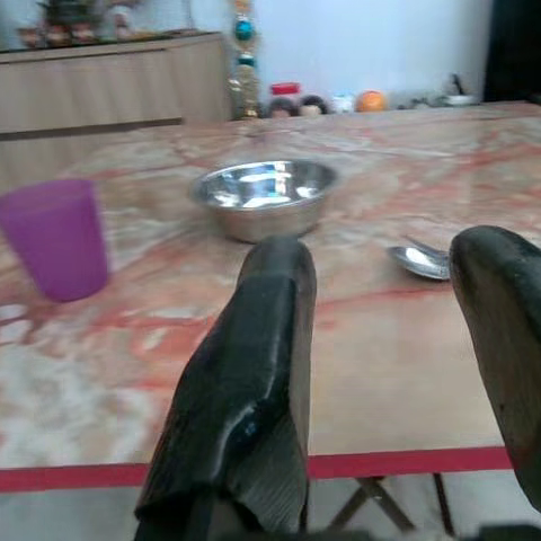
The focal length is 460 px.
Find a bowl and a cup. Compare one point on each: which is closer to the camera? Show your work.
Bowl: pixel (265, 194), depth ~ 48.3 cm
Cup: pixel (53, 237), depth ~ 33.0 cm
Compare the depths: 33.0 < 48.3
Answer: cup
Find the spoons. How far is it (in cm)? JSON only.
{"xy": [424, 262], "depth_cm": 34.3}
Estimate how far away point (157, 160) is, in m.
0.746
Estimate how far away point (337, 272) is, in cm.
37.5
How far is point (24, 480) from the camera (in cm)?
22.9
